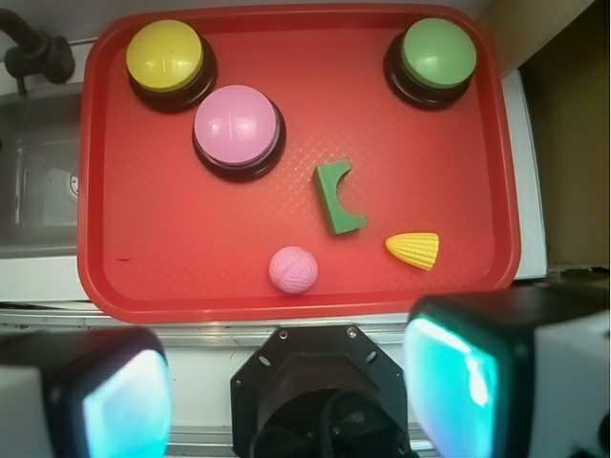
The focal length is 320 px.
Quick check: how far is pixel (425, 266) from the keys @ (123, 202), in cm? I don't see any keys in this image.
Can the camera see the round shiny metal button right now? no
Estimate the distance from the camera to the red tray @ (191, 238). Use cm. It's 29 centimetres away.
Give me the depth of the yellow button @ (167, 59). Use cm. It's roughly 27 centimetres from the lens.
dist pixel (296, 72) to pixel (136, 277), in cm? 25 centimetres
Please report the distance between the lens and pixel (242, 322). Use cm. Roughly 28 centimetres.
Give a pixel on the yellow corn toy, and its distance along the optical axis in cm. (414, 250), 27 centimetres
